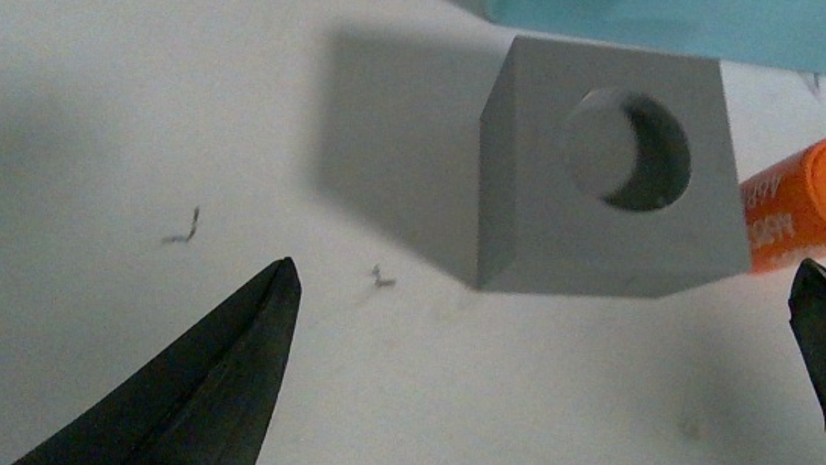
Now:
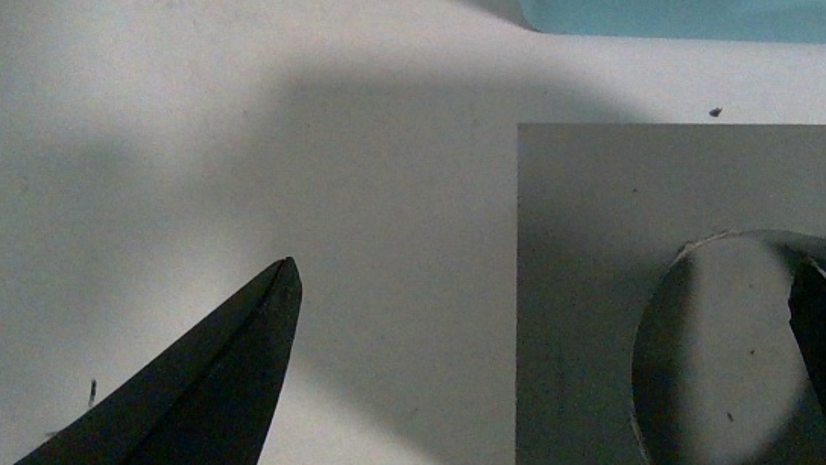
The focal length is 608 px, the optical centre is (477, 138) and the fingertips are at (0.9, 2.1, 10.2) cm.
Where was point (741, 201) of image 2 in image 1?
[614, 78]
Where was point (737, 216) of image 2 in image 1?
[611, 83]
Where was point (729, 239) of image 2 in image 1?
[606, 99]
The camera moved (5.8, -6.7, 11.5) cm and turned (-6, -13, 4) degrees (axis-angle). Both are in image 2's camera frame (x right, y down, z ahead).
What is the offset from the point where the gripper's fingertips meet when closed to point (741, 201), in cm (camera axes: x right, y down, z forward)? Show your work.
Match in image 1: (614, 78)
Lens distortion: small
With the camera's turn undone = (614, 78) rotated by (6, 13, -4) degrees = (766, -11)
Parallax in y = -11 - 201 = -212 px
Pixels from centre = -11 - 138 = -149 px
Depth = (focal length × move down - pixels from centre × move ahead) / parallax = (608 × (-6.7) - (-149) × 11.5) / (-212) = (-4073.6 - (-1713.5)) / (-212) = -2360.1 / (-212) = 11.1 cm
Right of the camera = (x - centre x) × depth / focal length = (741 - 477) × 11.1 / 608 = 4.8 cm
Down from the camera = (y - centre y) × depth / focal length = (201 - 138) × 11.1 / 608 = 1.2 cm
From the fingertips = (right, down, depth) - fingertips = (4.8, 1.2, 11.1) - (0.9, 2.1, 10.2) = (3.9, -0.9, 0.9) cm
Between the fingers? maybe
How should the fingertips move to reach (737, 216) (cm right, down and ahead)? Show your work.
Match in image 1: (611, 83)
Lens distortion: small
With the camera's turn undone = (611, 83) rotated by (6, 13, -4) degrees = (763, -5)
Parallax in y = -5 - 216 = -221 px
Pixels from centre = -5 - 138 = -143 px
Depth = (focal length × move down - pixels from centre × move ahead) / parallax = (608 × (-6.7) - (-143) × 11.5) / (-221) = (-4073.6 - (-1644.5)) / (-221) = -2429.1 / (-221) = 11.0 cm
Right of the camera = (x - centre x) × depth / focal length = (737 - 477) × 11.0 / 608 = 4.7 cm
Down from the camera = (y - centre y) × depth / focal length = (216 - 138) × 11.0 / 608 = 1.4 cm
From the fingertips = (right, down, depth) - fingertips = (4.7, 1.4, 11.0) - (0.9, 2.1, 10.2) = (3.8, -0.7, 0.8) cm
Between the fingers? maybe
